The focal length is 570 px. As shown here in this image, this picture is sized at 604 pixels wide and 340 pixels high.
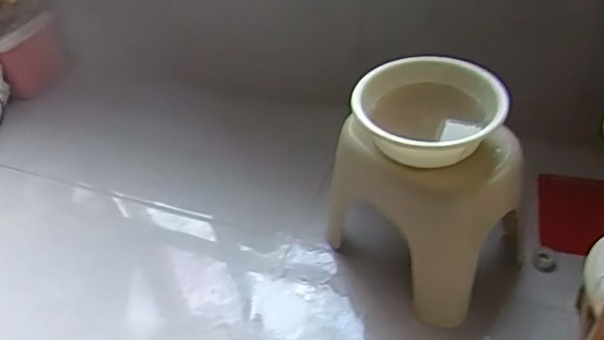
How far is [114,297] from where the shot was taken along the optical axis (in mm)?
1168

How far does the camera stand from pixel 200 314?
3.463 feet

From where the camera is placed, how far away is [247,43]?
4.962 feet

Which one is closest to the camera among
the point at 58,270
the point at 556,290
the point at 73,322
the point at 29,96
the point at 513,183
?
the point at 513,183

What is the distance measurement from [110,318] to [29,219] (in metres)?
0.413

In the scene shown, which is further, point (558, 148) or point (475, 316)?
point (558, 148)

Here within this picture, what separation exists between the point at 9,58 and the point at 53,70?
119mm

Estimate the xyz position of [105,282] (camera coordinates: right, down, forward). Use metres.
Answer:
(-0.419, 0.239, 1.204)

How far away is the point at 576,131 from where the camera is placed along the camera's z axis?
1175 millimetres

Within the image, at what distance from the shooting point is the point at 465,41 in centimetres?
148.2

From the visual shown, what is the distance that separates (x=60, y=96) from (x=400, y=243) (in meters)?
1.151

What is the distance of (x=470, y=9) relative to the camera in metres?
1.385

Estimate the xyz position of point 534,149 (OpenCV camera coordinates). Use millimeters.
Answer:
(499, -44, 1215)

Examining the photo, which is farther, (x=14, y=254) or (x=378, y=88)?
(x=14, y=254)

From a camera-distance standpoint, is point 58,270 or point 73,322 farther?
point 58,270

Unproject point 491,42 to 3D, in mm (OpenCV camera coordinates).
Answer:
(491, -330, 1467)

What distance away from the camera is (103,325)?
3.621 feet

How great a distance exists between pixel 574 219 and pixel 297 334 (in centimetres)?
65.1

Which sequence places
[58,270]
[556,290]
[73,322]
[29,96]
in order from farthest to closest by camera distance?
[29,96] > [58,270] > [73,322] > [556,290]

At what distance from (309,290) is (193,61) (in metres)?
0.816

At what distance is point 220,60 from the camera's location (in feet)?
5.176

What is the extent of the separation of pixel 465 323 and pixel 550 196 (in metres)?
0.374

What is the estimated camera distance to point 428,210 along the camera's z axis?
90.9 centimetres
